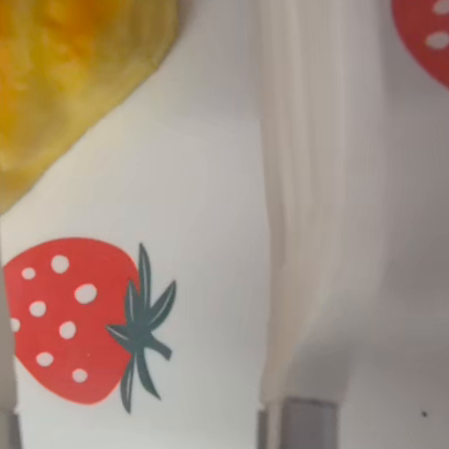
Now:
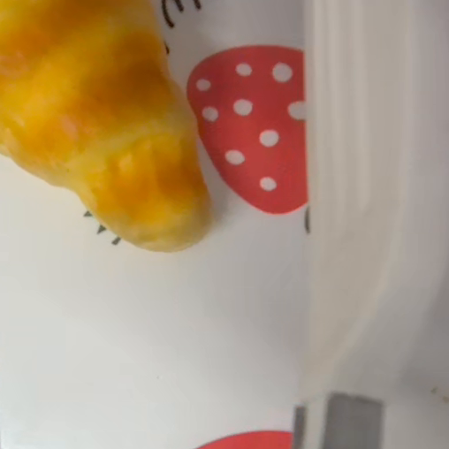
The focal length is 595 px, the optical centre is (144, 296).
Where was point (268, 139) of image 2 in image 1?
[66, 332]
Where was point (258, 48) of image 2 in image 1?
[32, 249]
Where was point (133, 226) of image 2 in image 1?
out of view
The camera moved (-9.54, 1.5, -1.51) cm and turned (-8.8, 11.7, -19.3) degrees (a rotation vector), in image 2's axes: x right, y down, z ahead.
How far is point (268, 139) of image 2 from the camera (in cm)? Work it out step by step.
Same point in image 1: (66, 332)
Lens distortion: small, but non-square pixels can throw off triangulation
Estimated depth ≈ 18.6 cm
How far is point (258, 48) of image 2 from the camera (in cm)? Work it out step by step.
Same point in image 1: (32, 249)
Lens distortion: small, but non-square pixels can throw off triangulation
Estimated depth ≈ 18.6 cm
